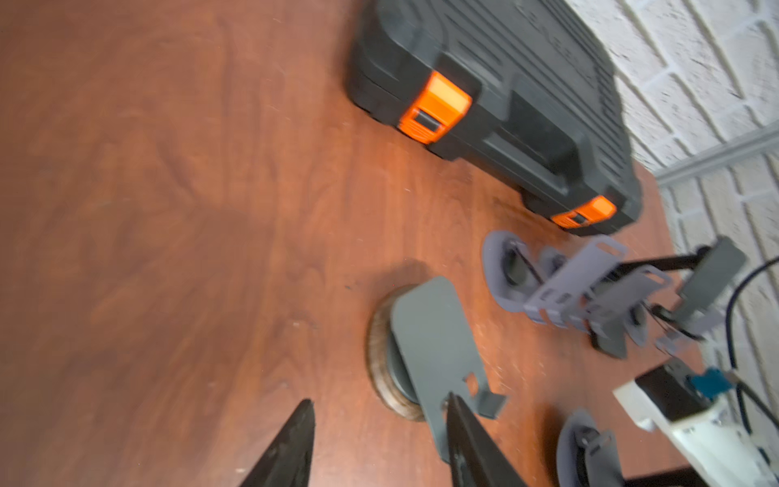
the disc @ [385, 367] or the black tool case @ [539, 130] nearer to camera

the disc

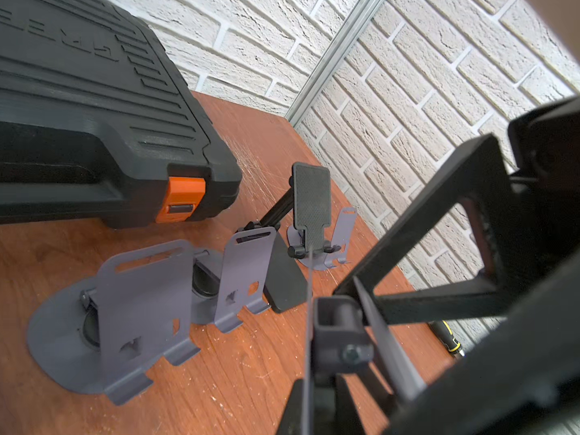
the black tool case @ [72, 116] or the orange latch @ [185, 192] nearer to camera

the black tool case

